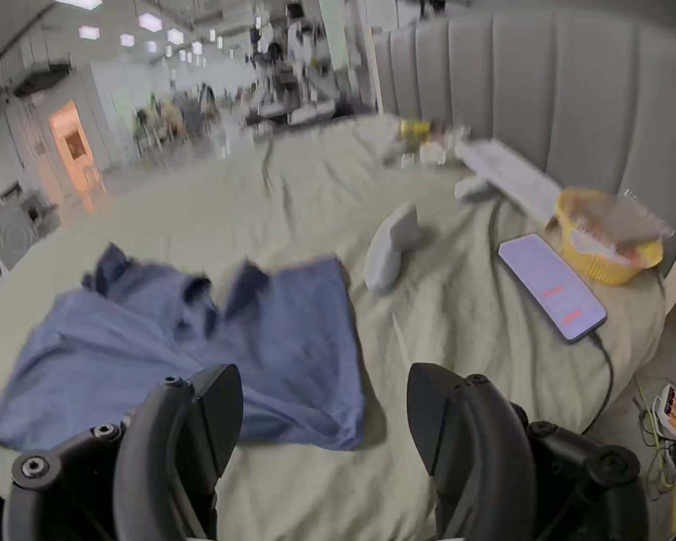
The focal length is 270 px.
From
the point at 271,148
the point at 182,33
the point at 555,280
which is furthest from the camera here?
the point at 182,33

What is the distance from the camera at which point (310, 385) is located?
0.23 meters

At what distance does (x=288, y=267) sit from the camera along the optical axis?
14.31 inches

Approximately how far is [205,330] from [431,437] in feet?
0.89

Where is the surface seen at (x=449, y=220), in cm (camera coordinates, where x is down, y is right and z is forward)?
(-7.4, 16.9, 38.2)

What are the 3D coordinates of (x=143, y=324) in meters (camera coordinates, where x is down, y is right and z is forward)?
(0.078, -0.262, 0.297)

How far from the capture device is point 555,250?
29.1 centimetres

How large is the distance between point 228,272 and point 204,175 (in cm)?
62.0

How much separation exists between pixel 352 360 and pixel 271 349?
83 millimetres

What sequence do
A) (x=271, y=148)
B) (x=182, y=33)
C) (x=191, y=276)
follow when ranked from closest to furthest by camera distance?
(x=191, y=276), (x=271, y=148), (x=182, y=33)

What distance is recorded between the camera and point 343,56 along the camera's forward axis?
2.93 metres

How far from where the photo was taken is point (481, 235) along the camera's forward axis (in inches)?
13.37

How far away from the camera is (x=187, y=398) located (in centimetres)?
7.1

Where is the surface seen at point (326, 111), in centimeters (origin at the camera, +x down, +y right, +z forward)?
(-162.9, -10.6, 244.4)

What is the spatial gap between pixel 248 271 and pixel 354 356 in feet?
0.59

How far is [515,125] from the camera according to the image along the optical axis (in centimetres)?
42.6

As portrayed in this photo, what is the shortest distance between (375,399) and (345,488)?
80 millimetres

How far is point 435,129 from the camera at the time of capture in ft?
2.16

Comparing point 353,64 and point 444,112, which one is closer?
point 444,112

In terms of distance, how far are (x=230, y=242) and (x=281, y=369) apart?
0.918 feet

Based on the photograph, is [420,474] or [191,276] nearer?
[420,474]

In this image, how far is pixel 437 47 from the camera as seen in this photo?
1.697ft
